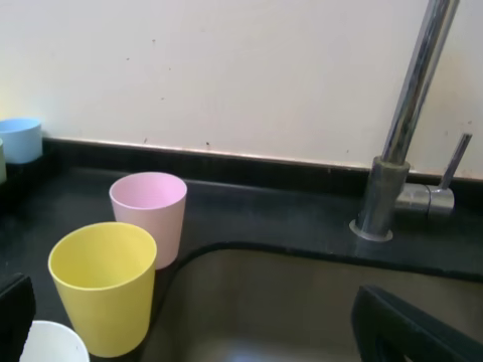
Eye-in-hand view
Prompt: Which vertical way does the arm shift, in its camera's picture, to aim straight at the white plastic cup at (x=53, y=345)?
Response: Down.

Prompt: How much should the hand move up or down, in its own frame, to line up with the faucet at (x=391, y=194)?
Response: Down 10.4 centimetres.

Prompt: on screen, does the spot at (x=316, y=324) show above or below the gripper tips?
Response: Below.

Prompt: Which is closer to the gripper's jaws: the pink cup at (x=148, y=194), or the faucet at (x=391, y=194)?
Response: The pink cup.

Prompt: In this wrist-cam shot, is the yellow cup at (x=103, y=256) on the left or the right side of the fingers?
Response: Left.

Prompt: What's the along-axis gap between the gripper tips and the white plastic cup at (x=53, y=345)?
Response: Roughly 4.0 centimetres.

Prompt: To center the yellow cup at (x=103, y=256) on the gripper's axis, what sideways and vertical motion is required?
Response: Left 7.9 centimetres and down 10.6 centimetres.

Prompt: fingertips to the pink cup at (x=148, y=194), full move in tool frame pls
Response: Left 5.6 centimetres, down 10.3 centimetres and forward 23.1 centimetres.

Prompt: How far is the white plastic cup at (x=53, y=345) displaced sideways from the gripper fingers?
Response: Left 7.8 centimetres.

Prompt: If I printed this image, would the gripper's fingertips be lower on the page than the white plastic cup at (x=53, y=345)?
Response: No.

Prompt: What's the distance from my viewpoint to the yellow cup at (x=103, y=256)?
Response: Roughly 26.9 centimetres.

